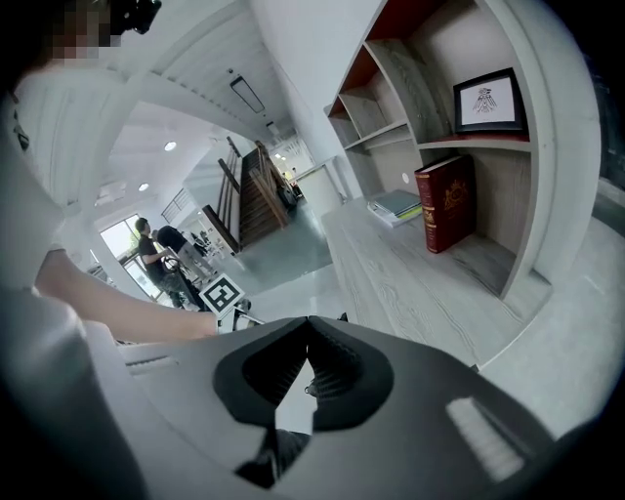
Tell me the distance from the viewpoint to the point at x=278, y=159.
4.44 meters.
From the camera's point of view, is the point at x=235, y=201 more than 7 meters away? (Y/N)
N
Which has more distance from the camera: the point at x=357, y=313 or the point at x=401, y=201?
Looks like the point at x=401, y=201.
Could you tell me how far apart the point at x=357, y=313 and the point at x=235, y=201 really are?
Around 4.60 meters.
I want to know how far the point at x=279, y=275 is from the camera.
Depth: 1.62 meters.
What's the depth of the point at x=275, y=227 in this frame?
Its depth is about 3.15 meters.
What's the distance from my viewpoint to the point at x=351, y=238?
Its depth is about 0.63 meters.
